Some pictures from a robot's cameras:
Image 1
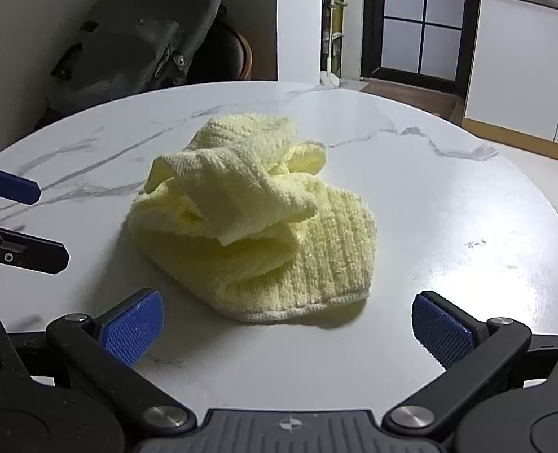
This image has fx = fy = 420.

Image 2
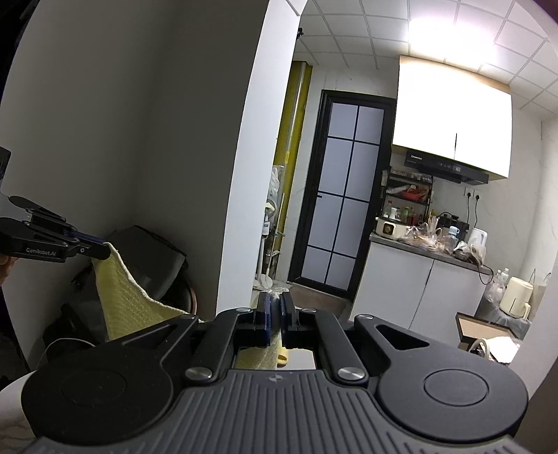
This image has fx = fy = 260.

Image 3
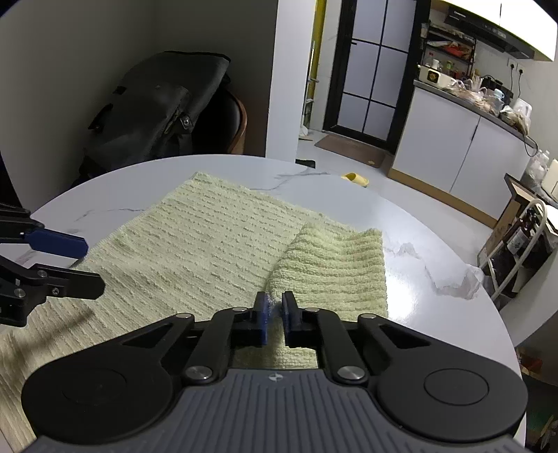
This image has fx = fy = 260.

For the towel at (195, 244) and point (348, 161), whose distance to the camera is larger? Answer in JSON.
{"estimate": "point (348, 161)"}
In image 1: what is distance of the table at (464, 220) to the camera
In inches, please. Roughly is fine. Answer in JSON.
{"estimate_in": 12}
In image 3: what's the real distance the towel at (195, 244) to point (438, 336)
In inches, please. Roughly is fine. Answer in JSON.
{"estimate_in": 9}
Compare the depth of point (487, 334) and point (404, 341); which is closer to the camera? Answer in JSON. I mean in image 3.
{"estimate": "point (404, 341)"}
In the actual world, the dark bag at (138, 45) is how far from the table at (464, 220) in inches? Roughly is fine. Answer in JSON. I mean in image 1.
{"estimate_in": 29}
